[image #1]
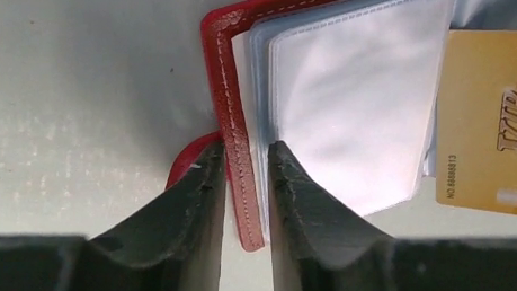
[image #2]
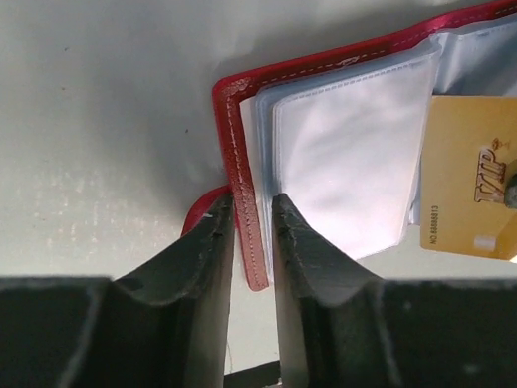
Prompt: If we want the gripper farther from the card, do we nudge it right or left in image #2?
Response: Left.

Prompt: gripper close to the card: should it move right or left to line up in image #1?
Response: Right.

